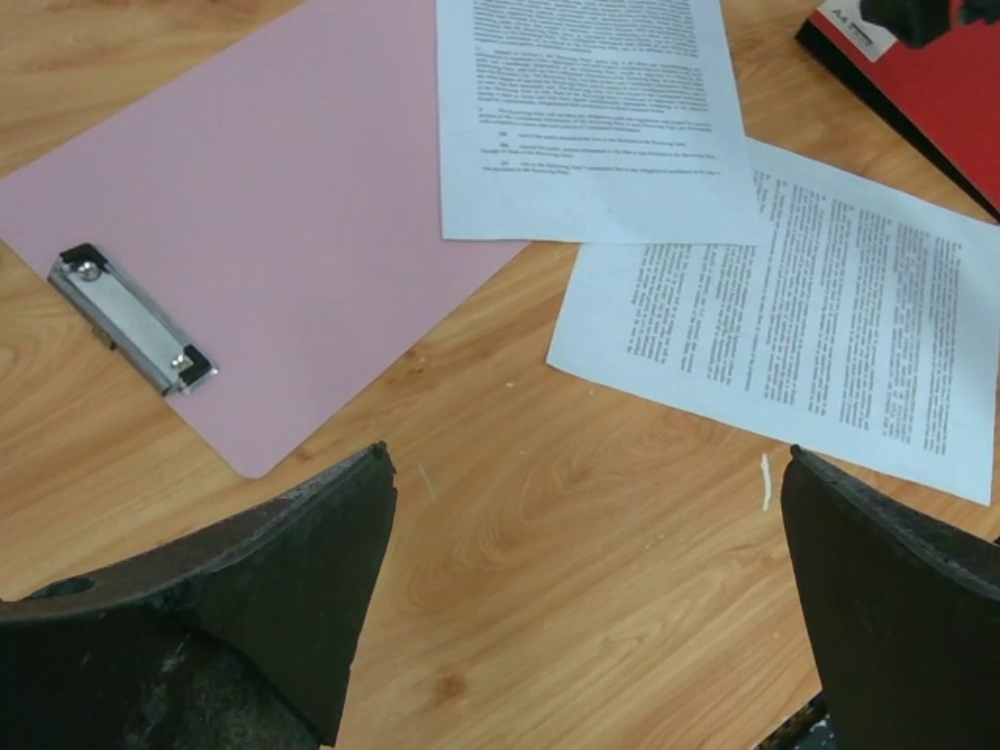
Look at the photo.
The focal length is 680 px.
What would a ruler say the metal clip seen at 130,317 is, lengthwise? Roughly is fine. 0.10 meters
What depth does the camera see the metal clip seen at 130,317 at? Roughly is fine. 0.35 meters
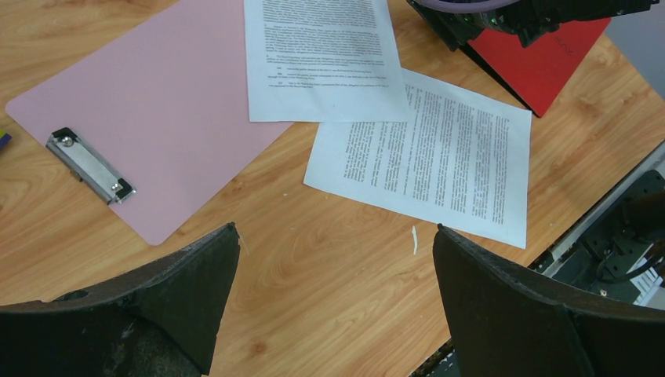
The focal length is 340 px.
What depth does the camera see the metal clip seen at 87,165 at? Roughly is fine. 0.35 meters
